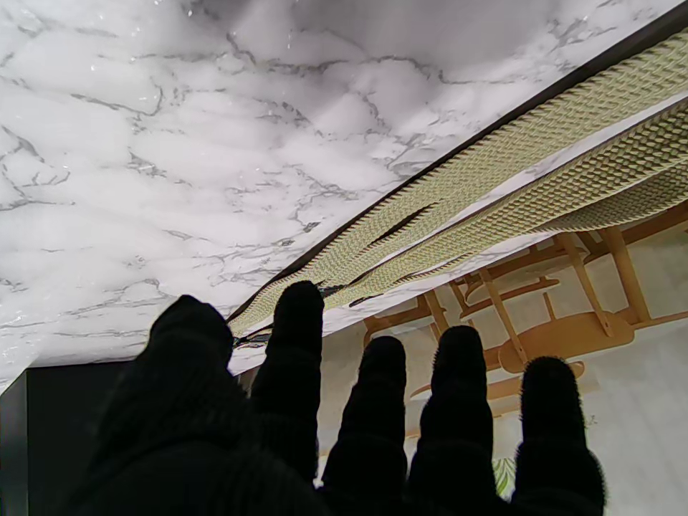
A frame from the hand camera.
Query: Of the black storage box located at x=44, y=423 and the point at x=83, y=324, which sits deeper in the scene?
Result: black storage box located at x=44, y=423
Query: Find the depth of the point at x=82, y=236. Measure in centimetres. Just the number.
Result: 21.1
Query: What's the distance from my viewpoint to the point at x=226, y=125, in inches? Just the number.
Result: 6.4
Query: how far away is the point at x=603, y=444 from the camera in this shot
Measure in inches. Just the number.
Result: 19.0
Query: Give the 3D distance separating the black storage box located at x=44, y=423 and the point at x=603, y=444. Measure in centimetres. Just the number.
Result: 64.4
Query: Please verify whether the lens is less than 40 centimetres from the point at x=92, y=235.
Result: yes
